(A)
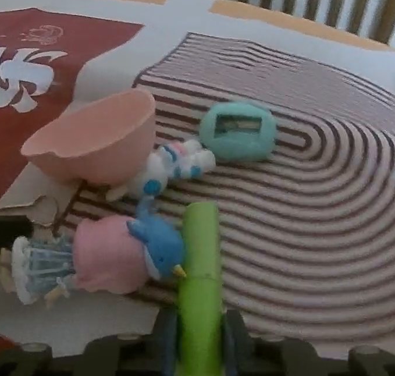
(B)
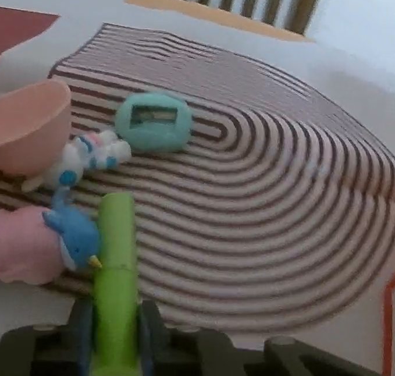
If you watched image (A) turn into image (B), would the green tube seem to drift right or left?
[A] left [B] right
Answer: [A] left
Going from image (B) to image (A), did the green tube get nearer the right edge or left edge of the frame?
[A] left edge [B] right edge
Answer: [B] right edge
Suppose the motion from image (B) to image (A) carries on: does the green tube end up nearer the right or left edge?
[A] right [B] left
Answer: [A] right
